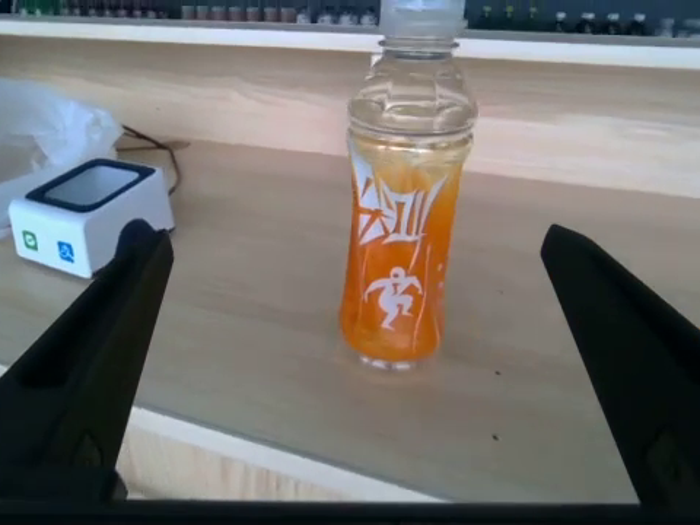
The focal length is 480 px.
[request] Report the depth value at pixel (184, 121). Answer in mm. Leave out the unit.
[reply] 761
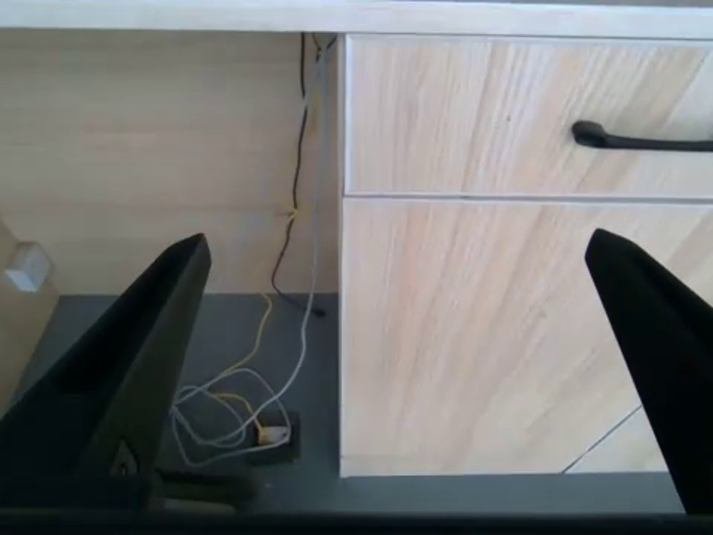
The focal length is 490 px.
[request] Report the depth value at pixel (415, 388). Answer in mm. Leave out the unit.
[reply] 678
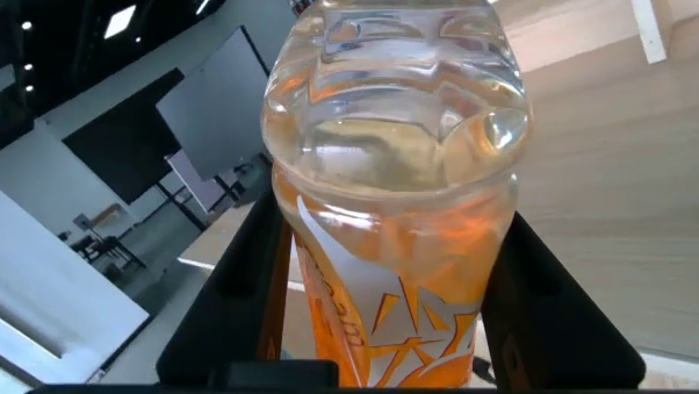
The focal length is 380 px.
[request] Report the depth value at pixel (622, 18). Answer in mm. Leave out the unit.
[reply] 544
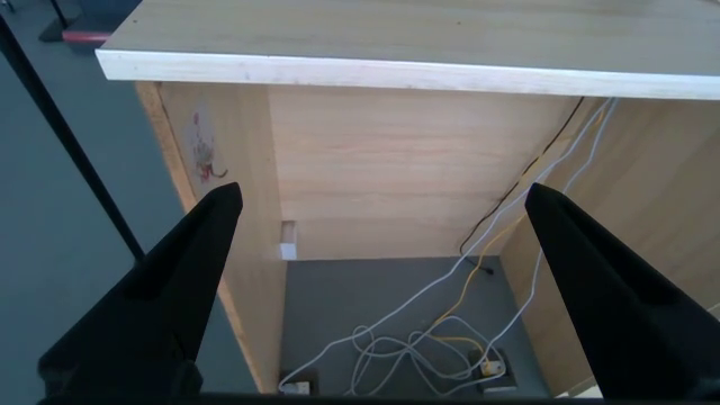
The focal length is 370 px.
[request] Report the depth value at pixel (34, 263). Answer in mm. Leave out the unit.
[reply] 1153
